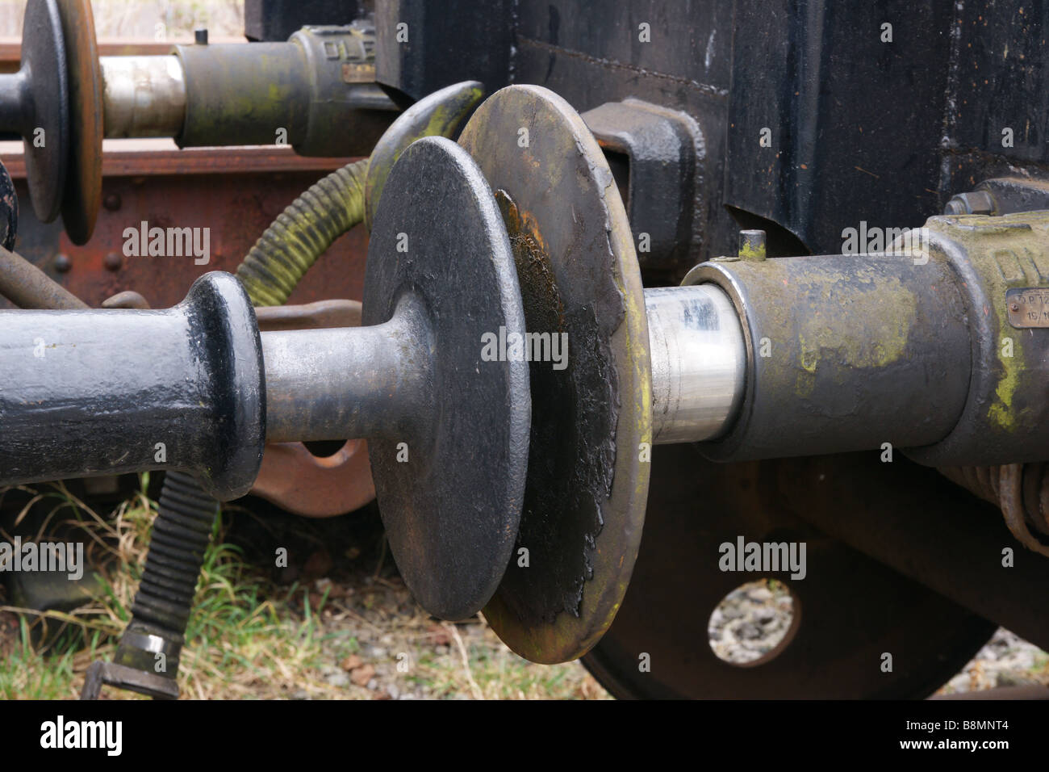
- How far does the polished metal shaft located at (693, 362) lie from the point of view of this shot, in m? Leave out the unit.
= 1.37
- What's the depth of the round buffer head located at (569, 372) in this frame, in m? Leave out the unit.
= 1.38
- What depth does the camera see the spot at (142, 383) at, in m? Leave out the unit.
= 1.28
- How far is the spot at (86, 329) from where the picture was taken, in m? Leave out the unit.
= 1.29
